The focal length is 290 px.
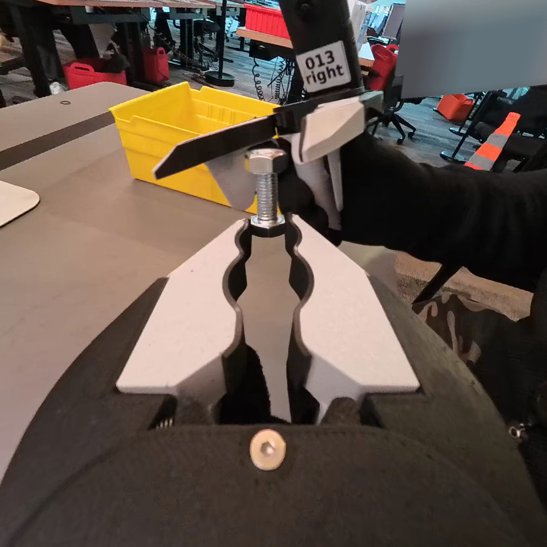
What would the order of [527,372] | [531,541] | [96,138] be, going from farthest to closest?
1. [96,138]
2. [527,372]
3. [531,541]

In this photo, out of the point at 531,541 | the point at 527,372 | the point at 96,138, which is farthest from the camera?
the point at 96,138

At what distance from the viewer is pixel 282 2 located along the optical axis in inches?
7.45

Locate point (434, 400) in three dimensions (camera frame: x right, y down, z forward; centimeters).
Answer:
(3.3, 2.6, 6.3)

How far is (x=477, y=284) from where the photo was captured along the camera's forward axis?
157.1 cm

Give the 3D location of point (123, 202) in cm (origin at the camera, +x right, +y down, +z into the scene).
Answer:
(-21.1, -10.2, 39.3)

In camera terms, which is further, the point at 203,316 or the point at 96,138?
the point at 96,138

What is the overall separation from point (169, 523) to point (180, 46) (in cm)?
481.2

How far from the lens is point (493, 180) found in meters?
0.292

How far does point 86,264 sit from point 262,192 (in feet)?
0.900

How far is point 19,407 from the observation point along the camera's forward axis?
0.215 metres

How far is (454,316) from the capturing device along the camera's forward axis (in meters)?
0.362

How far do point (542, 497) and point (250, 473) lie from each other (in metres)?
0.250

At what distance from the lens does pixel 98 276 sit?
0.304 m

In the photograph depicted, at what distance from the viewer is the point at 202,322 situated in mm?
79

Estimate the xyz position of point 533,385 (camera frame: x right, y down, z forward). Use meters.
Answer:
(0.194, 0.082, 0.228)

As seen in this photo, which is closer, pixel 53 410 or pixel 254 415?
pixel 53 410

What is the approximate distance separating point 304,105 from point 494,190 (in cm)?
22.0

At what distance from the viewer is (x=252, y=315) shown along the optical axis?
30.5cm

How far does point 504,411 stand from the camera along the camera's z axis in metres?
0.241

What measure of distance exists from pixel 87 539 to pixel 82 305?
28.3cm

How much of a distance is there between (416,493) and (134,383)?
2.22 inches

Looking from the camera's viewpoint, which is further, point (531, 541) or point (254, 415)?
point (254, 415)
